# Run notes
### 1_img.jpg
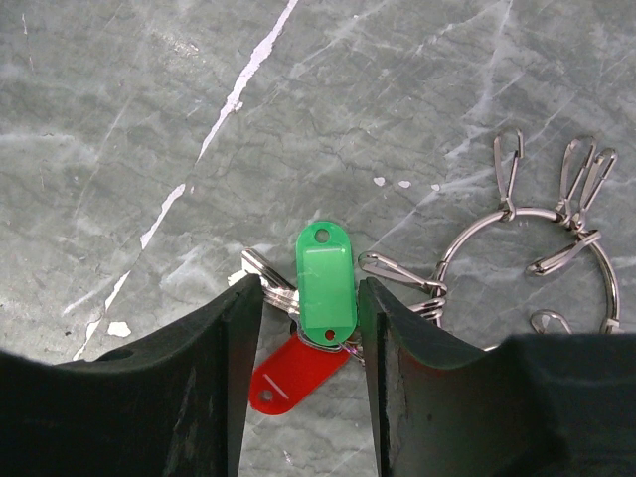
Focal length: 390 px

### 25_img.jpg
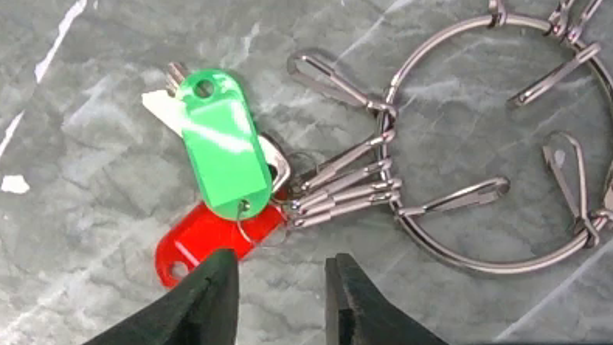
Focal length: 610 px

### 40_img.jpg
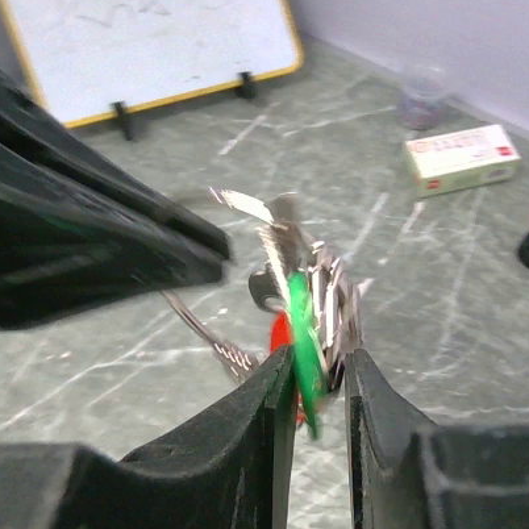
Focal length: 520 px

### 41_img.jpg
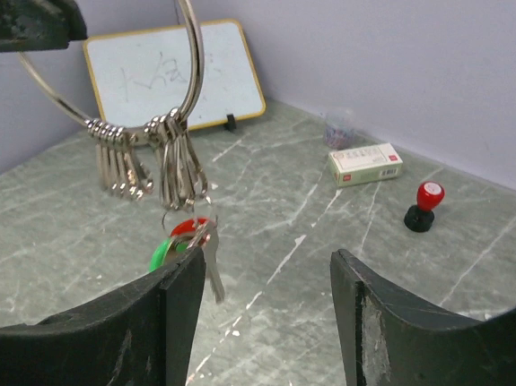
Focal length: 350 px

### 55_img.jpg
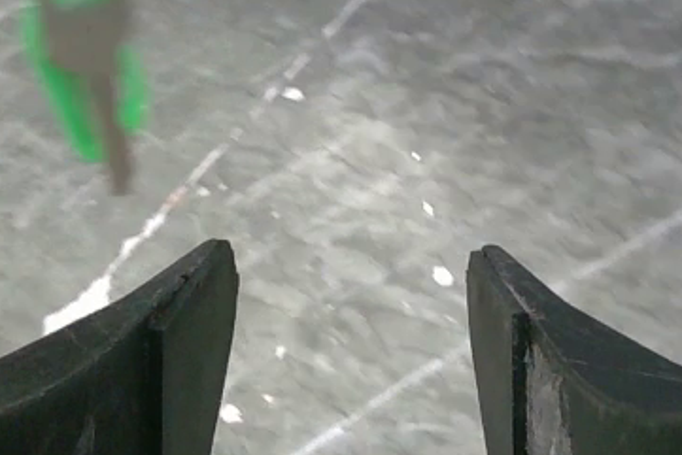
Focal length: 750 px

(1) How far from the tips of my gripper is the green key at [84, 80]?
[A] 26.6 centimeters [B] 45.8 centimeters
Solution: A
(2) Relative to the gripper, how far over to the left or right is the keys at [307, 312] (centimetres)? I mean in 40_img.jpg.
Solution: left 0.7 centimeters
